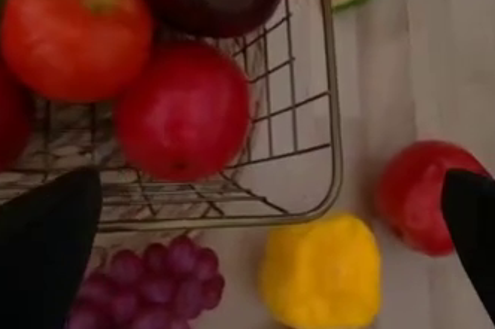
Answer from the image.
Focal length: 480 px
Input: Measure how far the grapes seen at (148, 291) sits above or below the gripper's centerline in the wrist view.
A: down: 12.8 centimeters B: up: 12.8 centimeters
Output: A
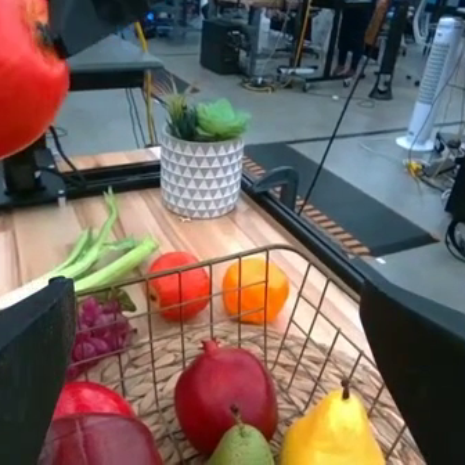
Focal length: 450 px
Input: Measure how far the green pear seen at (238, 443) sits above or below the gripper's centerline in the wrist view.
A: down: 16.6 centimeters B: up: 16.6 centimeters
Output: A
